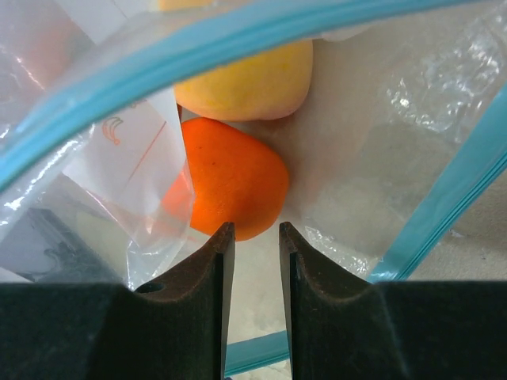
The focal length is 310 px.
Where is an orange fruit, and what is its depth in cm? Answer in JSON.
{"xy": [240, 177], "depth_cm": 16.1}
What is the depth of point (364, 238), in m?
0.175
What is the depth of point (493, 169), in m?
0.126
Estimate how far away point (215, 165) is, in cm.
16.1
